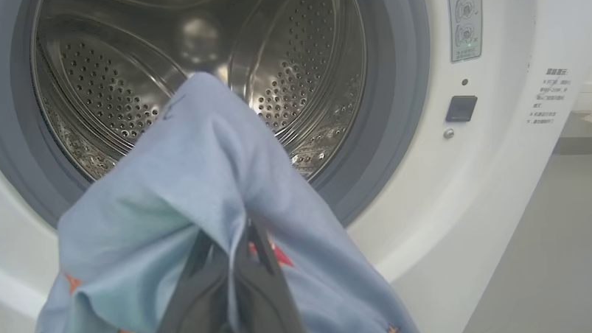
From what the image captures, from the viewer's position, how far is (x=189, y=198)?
3.13 inches

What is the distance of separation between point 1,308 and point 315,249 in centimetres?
32.1

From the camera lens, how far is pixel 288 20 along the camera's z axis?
60.2 cm

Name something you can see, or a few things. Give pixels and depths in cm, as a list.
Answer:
- clothes (212, 177): 8.3 cm

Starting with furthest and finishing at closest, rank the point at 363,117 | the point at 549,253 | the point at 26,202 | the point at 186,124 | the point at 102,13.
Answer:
1. the point at 549,253
2. the point at 102,13
3. the point at 363,117
4. the point at 26,202
5. the point at 186,124

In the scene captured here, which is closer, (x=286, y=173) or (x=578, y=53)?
(x=286, y=173)

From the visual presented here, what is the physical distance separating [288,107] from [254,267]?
629 millimetres

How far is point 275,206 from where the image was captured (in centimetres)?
10.3

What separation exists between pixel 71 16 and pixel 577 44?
1.963 ft

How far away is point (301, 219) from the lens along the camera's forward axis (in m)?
0.11

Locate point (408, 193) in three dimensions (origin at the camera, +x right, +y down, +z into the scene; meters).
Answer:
(0.102, 0.025, 0.359)

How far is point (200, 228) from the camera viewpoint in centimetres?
8.3

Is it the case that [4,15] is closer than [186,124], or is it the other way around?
[186,124]

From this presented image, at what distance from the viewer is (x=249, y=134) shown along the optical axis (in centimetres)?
9.9

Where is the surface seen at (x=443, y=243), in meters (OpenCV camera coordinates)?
(0.139, 0.074, 0.375)

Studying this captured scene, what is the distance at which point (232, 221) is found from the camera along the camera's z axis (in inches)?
3.24

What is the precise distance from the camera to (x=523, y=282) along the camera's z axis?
2.674 feet

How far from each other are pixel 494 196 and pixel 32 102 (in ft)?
1.33
